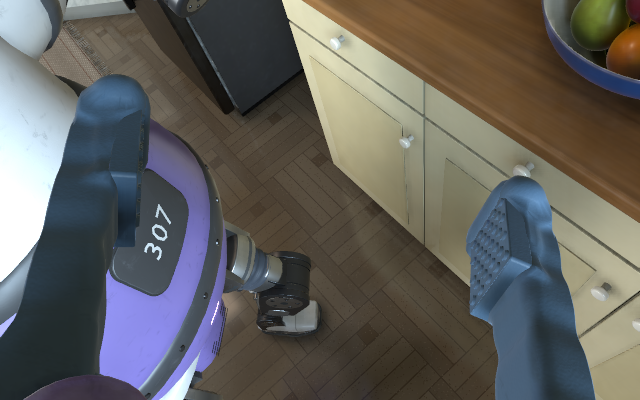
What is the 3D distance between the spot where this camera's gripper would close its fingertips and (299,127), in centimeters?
168.3

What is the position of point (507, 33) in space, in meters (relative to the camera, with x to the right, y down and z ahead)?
(0.285, -0.253, 0.678)

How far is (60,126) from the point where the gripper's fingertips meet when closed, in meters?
0.320

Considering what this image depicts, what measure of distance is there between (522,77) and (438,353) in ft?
2.937

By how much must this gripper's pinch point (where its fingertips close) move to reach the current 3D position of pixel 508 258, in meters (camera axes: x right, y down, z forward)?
(0.044, 0.024, -0.029)

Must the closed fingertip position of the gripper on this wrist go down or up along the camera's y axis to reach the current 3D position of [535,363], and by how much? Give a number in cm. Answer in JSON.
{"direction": "down", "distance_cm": 4.1}

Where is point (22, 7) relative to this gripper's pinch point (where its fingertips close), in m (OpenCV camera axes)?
(-0.239, -0.144, 0.222)

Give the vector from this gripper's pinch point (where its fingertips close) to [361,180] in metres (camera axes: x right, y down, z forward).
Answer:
(0.131, -0.052, 1.291)

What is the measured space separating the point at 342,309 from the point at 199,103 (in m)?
1.134

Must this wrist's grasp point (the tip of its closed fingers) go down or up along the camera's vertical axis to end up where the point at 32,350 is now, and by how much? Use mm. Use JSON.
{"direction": "down", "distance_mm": 30}

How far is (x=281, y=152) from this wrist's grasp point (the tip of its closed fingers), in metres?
1.631

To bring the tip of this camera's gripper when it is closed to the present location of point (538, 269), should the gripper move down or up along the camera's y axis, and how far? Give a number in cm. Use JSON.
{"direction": "down", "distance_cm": 2.6}

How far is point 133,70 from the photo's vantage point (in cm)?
217.8

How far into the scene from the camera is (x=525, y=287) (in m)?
0.103

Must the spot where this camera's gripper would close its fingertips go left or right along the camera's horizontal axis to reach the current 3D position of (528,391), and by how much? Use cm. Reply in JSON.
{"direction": "right", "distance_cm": 3.7}

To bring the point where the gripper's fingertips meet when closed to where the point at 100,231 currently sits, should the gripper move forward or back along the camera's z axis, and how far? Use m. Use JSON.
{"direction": "back", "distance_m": 0.053}

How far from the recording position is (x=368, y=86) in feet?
3.094

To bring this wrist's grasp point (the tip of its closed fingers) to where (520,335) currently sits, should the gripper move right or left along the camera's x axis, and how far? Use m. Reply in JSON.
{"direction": "right", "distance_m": 0.042}

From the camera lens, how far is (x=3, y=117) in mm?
316
